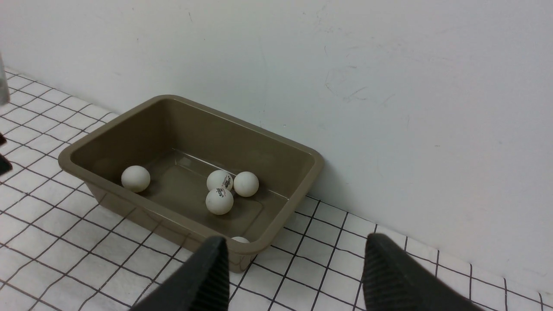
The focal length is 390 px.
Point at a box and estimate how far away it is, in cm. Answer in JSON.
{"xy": [195, 104], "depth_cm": 62.9}
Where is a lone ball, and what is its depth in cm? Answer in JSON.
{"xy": [135, 178], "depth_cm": 57.0}
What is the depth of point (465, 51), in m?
0.429
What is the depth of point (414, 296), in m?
0.081
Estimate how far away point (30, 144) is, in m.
0.631
